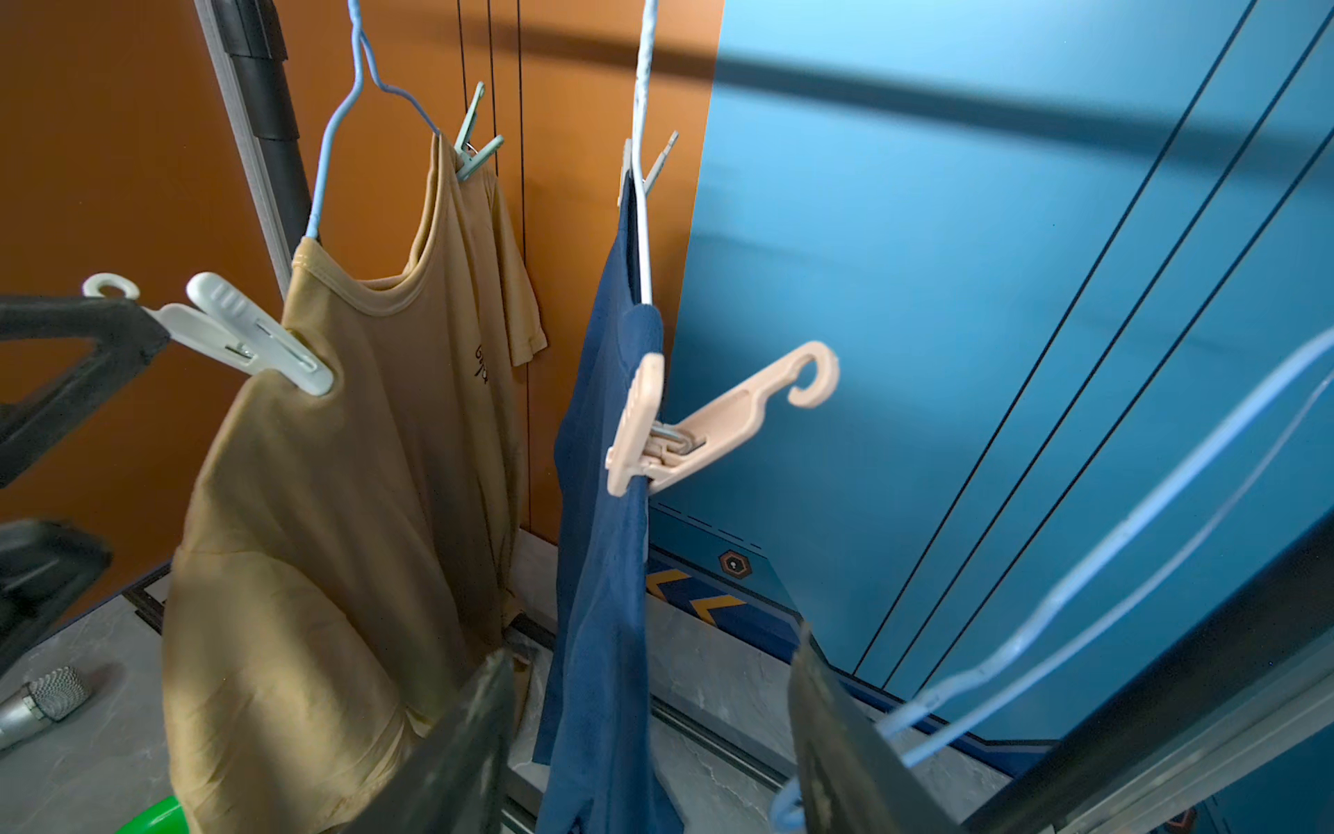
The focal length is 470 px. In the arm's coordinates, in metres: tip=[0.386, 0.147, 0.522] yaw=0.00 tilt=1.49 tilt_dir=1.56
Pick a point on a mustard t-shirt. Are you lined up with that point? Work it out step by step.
Mustard t-shirt: pixel (340, 571)
Going straight down, the gripper lands at: (637, 773)
Gap right in the picture ≈ -0.149 m
Gap up in the picture ≈ 0.108 m
Picture right, in the arm's axes = (cos(yaw), sin(yaw)) = (cos(0.00), sin(0.00)) = (1.000, 0.000)
Picture up, in the arm's axes = (-sin(yaw), cos(yaw)) = (0.000, 1.000)
Move = gap right × picture right + gap up × picture up = -0.149 × (1.000, 0.000) + 0.108 × (0.000, 1.000) = (-0.149, 0.108) m
Goal = tip + move = (0.386, 0.147) + (-0.149, 0.108) = (0.237, 0.255) m
Length of the move = √((-0.149)² + 0.108²) = 0.184 m
Lined up (within 0.02 m)? 0.184 ≥ 0.02, so no
